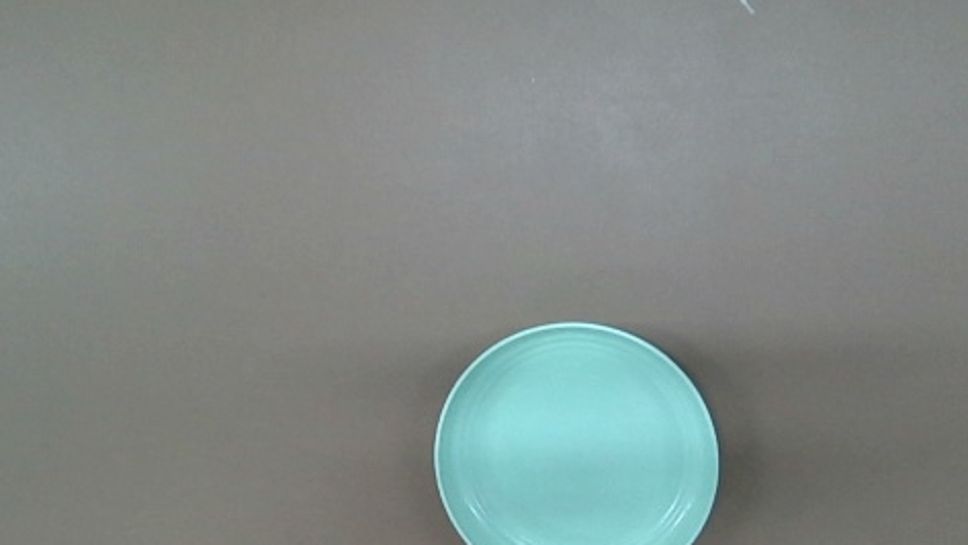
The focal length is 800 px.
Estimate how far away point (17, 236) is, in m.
0.611
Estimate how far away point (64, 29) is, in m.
0.581
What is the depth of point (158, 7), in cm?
56.9
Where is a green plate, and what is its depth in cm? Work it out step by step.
Location: (574, 439)
Edges: (436, 459), (717, 459)
Span in the image = 717 - 436 = 281 px
Real span: about 19.6 cm
Distance = focal length * real span / span in the image = 800 * 19.6 / 281 = 55.8 cm
